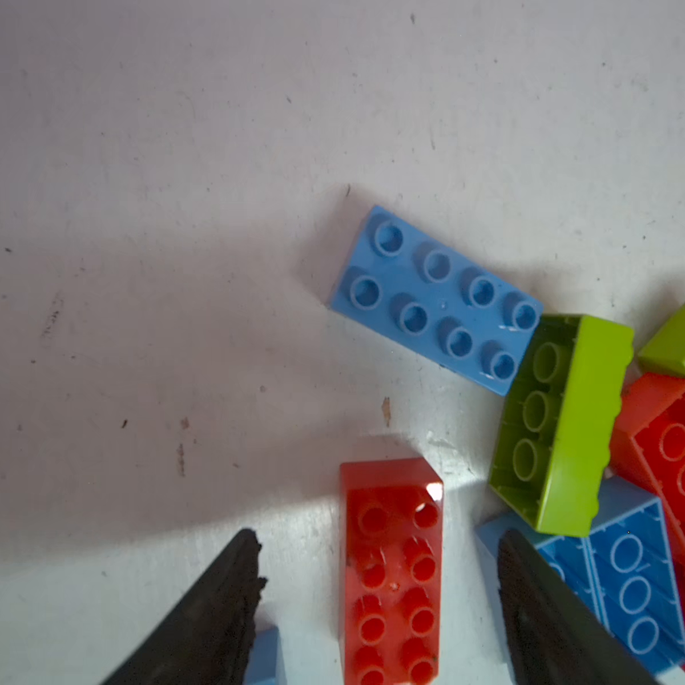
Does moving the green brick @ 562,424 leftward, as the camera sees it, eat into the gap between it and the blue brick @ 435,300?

yes

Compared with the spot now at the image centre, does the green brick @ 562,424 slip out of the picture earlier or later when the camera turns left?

earlier

